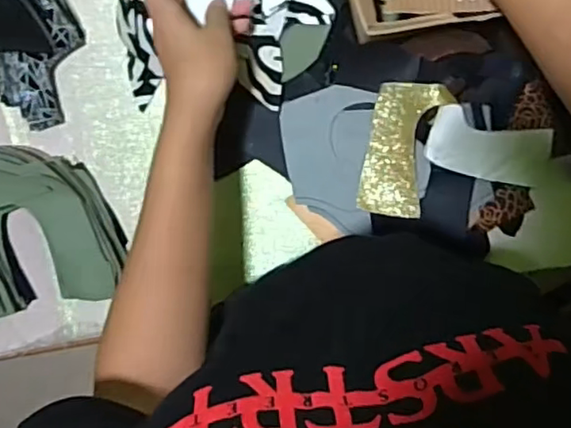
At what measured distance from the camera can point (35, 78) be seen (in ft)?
1.826

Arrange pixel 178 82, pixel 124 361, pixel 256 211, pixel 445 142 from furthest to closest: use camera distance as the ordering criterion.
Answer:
pixel 256 211 → pixel 445 142 → pixel 178 82 → pixel 124 361

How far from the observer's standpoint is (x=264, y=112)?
1.807ft

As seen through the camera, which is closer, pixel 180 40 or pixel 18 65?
pixel 180 40

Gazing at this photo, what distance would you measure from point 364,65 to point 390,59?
0.073ft

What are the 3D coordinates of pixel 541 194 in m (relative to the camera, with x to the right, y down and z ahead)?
(0.228, -0.017, 0.548)

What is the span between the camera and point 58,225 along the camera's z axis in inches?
21.80

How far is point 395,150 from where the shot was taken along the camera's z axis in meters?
0.517

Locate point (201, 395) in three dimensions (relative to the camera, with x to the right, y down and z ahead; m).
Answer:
(-0.033, 0.073, 0.254)

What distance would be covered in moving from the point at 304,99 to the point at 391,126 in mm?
81

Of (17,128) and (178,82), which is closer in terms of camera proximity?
(178,82)

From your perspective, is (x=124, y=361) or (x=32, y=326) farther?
(x=32, y=326)

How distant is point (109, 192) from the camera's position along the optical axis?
0.582 m

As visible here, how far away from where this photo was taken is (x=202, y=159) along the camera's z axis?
1.477 feet

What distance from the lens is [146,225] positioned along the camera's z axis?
1.417ft

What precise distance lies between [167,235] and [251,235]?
0.154 m

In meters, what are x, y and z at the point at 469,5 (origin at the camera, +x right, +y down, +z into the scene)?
(0.131, -0.148, 0.441)

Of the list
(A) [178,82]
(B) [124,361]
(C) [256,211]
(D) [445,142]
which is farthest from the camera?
(C) [256,211]

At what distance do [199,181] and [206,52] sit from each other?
0.092 m

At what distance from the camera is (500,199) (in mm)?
551

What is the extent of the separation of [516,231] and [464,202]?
0.205 ft

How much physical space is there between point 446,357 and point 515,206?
1.111 ft

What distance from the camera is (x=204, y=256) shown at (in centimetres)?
44.3
